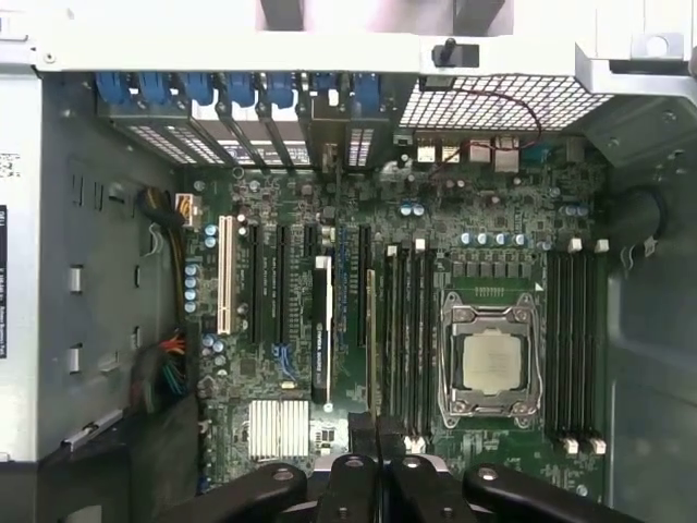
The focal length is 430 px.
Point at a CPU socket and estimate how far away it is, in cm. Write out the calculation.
Position in the image: (490, 376)
Opposite edges: (490, 306), (490, 415)
Span in the image = 415 - 306 = 109 px
True span ≈ 8.2 cm
Depth = focal length * true span / span in the image = 430 * 8.2 / 109 = 32.3 cm
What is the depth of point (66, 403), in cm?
20.0
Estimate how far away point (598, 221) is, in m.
0.33
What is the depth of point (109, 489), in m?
0.20
